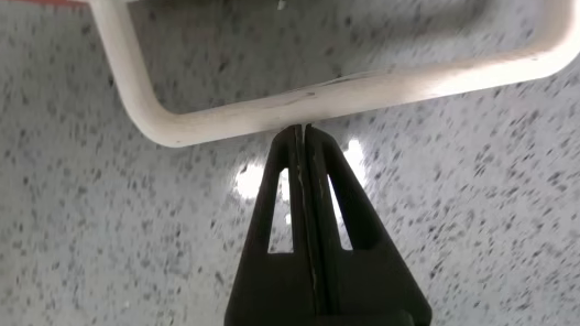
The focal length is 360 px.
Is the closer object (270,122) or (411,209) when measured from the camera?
(270,122)

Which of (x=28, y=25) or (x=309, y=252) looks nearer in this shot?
(x=309, y=252)

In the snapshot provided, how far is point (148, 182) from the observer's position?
0.537ft

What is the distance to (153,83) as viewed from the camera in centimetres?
14.9

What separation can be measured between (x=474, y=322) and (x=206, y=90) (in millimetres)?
193

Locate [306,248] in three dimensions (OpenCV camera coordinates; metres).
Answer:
(0.003, 0.018, 0.077)

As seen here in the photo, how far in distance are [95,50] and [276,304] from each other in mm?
132

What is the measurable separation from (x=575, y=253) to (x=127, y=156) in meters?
0.234

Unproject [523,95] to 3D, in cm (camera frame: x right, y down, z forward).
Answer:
(10.5, -3.1, 16.4)

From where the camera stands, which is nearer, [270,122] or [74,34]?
[270,122]

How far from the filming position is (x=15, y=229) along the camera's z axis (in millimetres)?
166

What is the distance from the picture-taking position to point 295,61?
15.1 cm

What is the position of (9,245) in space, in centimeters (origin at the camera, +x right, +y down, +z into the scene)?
(-13.9, 4.1, 16.9)

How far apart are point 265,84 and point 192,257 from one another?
0.094 meters

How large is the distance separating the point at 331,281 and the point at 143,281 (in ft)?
0.478

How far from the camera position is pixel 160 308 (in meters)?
0.188

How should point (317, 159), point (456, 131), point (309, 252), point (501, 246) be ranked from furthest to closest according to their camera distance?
point (501, 246), point (456, 131), point (317, 159), point (309, 252)

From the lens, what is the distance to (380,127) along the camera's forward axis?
16.3cm

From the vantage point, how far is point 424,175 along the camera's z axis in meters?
0.173

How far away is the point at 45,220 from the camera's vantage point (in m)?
0.166

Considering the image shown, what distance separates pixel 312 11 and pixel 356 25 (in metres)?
0.019

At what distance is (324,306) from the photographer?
67 mm

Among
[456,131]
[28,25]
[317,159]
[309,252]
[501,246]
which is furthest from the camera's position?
[501,246]
